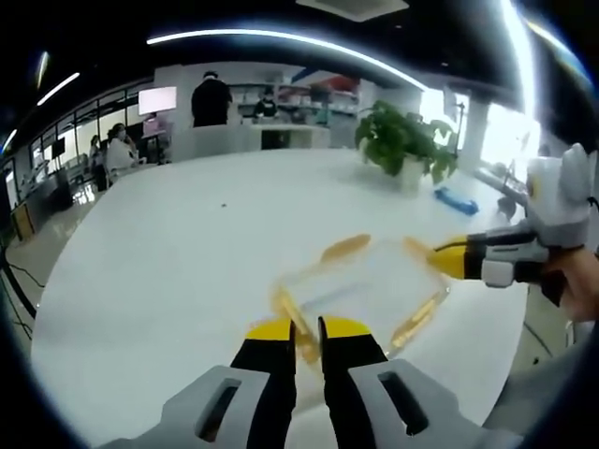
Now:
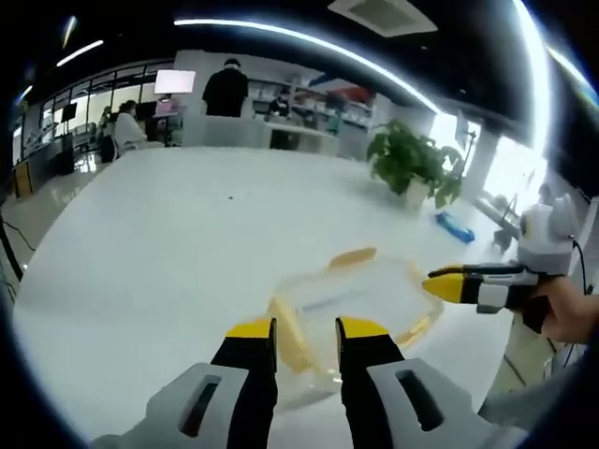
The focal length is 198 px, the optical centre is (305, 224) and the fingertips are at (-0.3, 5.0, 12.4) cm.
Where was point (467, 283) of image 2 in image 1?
[468, 260]
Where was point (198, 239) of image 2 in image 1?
[196, 251]
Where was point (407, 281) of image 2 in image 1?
[410, 262]
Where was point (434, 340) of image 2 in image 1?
[444, 324]
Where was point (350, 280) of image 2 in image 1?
[349, 269]
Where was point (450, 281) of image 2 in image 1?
[452, 257]
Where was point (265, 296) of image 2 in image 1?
[264, 297]
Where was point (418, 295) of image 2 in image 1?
[423, 275]
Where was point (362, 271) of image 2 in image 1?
[361, 258]
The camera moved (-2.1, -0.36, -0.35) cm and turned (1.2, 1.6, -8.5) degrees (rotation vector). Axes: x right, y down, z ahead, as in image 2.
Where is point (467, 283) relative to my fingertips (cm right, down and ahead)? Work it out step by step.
Same point in image 1: (468, 260)
Lens distortion: too large to triangulate
Depth: about 13.5 cm
Right of the camera: about 15.5 cm
Down from the camera: about 5.7 cm
Offset = (right, down, depth) - fingertips = (15.5, 5.7, 13.5) - (-0.3, 5.0, 12.4) = (15.8, 0.7, 1.1) cm
Between the fingers? no
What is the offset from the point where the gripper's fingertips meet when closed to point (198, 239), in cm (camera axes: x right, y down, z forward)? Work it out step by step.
Same point in image 1: (196, 251)
Lens distortion: too large to triangulate
Depth: about 28.5 cm
Right of the camera: about -17.0 cm
Down from the camera: about 2.5 cm
Offset = (right, down, depth) - fingertips = (-17.0, 2.5, 28.5) - (-0.3, 5.0, 12.4) = (-16.7, -2.5, 16.1) cm
Between the fingers? no
